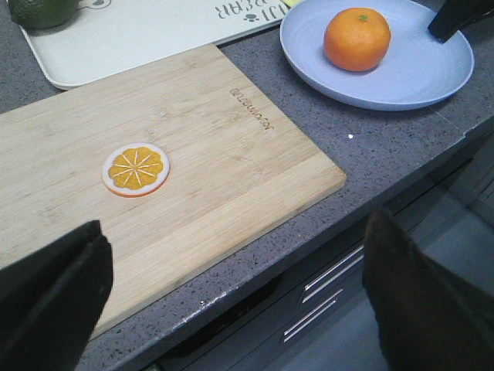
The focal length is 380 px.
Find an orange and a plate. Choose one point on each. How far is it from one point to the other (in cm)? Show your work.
Orange: at (357, 35), depth ≈ 41.6 cm
Plate: at (421, 71), depth ≈ 45.2 cm
Offset across the image ≈ 9.1 cm
Depth offset = 45.2 − 41.6 = 3.6 cm
Straight-line distance = √(offset across the image² + depth offset²) = √(9.1² + 3.6²) = 9.8 cm
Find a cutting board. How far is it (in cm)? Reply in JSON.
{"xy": [245, 170], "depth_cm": 34.4}
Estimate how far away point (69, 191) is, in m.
0.320
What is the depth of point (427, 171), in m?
0.395
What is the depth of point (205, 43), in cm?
45.7
